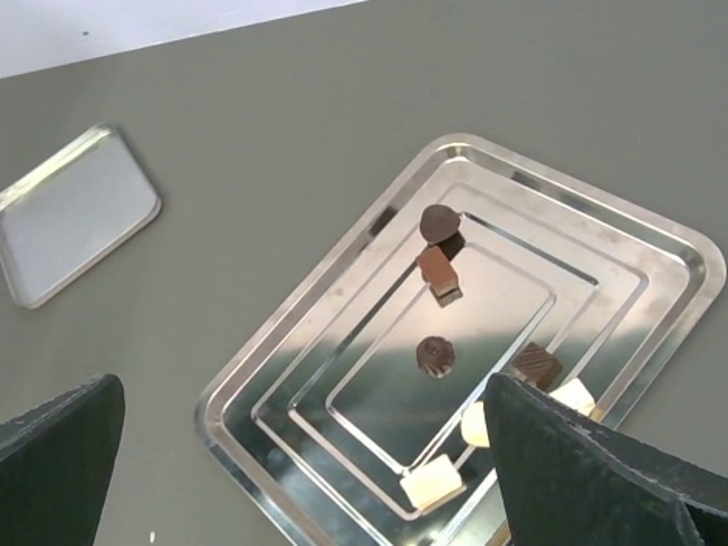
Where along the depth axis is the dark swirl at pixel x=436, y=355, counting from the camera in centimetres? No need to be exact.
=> Around 45 cm
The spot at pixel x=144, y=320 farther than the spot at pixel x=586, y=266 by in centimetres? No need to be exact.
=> Around 9 cm
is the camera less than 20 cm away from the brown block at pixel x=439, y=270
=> Nope
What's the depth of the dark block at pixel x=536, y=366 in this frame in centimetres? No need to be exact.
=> Around 42 cm
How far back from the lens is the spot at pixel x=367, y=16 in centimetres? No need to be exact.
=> Around 68 cm
